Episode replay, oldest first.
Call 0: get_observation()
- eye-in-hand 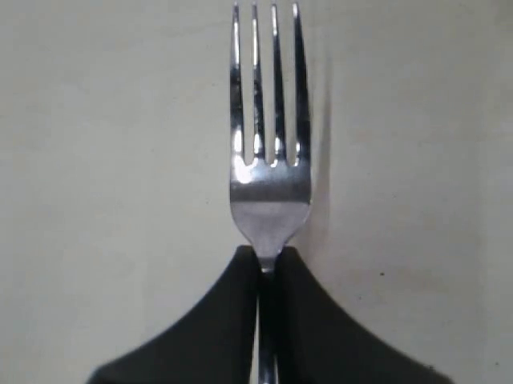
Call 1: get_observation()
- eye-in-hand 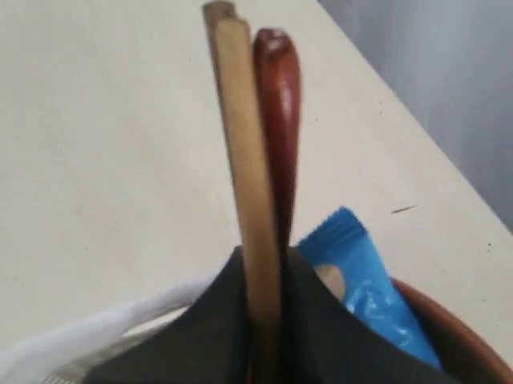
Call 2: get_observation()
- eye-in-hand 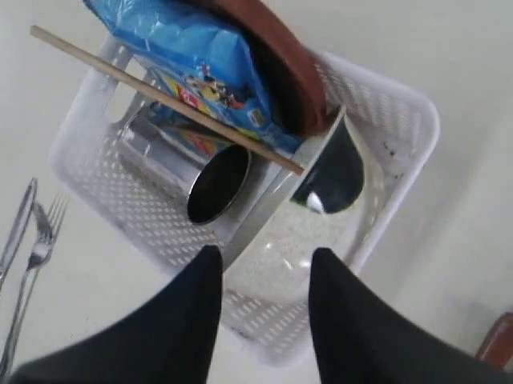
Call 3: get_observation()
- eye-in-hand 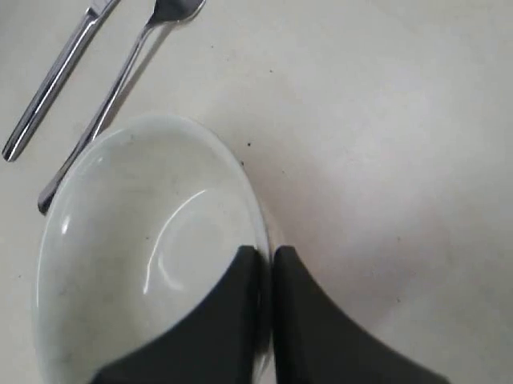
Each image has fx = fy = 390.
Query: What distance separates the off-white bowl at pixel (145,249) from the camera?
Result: ~184 mm
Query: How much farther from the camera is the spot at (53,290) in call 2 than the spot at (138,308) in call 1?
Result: 157 mm
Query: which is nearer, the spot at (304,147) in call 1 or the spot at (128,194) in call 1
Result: the spot at (128,194) in call 1
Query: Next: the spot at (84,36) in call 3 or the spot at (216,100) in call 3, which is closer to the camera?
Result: the spot at (216,100) in call 3
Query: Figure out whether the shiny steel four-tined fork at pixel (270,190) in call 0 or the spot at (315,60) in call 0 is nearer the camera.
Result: the shiny steel four-tined fork at pixel (270,190) in call 0
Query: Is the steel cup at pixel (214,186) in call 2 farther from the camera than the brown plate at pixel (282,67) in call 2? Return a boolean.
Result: true
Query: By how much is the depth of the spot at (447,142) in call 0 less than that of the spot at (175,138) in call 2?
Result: 112 mm
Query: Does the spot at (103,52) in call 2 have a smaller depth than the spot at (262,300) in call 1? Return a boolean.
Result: false
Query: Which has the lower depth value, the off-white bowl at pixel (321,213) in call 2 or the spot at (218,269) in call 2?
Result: the spot at (218,269) in call 2
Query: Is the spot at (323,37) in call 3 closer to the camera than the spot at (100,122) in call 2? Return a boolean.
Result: true
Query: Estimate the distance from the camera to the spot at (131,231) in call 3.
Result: ~181 mm
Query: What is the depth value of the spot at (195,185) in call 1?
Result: ~269 mm
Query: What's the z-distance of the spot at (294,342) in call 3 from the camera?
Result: ~68 mm
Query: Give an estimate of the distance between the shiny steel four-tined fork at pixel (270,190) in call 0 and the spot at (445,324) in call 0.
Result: ~86 mm
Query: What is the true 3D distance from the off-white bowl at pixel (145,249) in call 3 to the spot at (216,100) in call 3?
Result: ~82 mm
